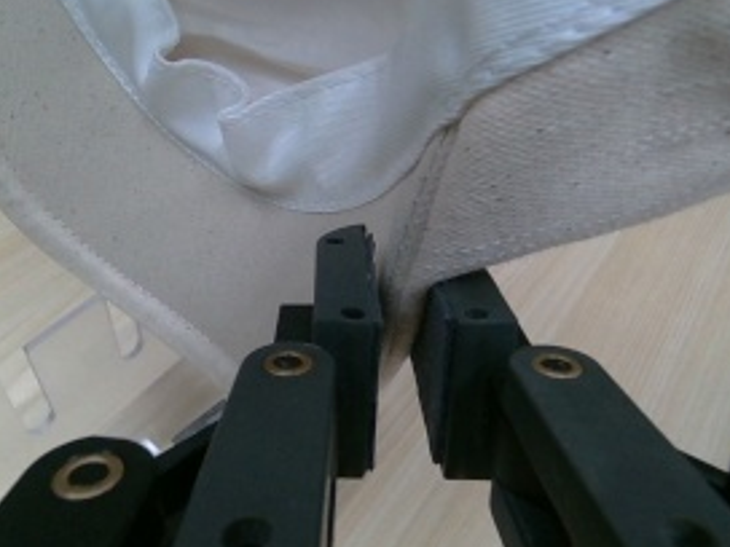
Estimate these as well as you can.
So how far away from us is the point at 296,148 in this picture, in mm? 159mm
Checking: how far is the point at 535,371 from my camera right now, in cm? 7.6cm
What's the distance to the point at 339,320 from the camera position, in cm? 8.3cm
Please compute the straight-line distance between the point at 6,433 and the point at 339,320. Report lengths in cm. 15.3cm
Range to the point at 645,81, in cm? 7.3cm
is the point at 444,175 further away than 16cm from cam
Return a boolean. False
